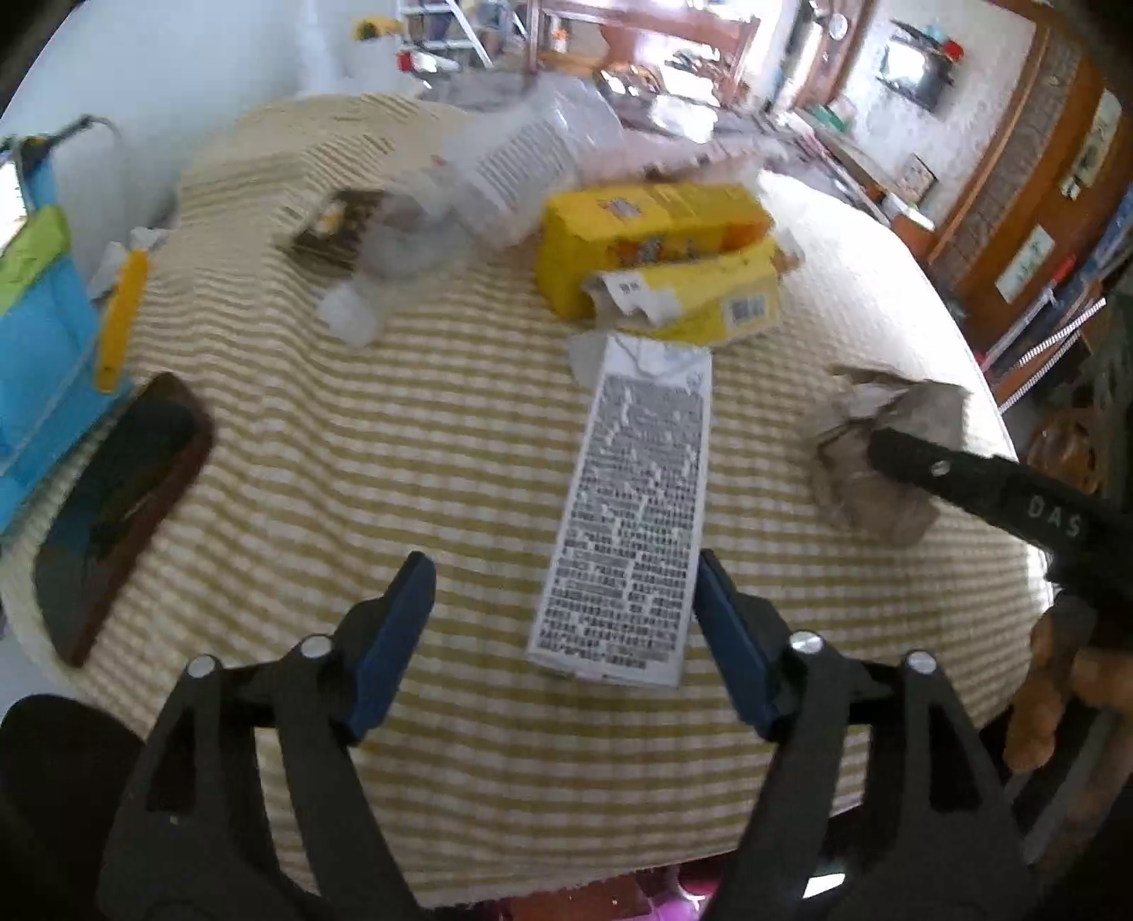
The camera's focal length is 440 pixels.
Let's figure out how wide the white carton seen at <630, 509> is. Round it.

0.04 meters.

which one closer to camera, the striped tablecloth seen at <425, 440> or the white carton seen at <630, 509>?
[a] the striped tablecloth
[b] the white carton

[b]

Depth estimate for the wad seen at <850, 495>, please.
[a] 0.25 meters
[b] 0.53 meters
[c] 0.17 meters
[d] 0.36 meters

[c]

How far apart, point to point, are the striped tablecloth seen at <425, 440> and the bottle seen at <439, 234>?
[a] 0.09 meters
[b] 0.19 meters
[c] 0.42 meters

[a]

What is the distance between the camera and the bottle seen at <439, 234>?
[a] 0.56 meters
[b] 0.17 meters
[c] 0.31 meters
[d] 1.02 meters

[b]

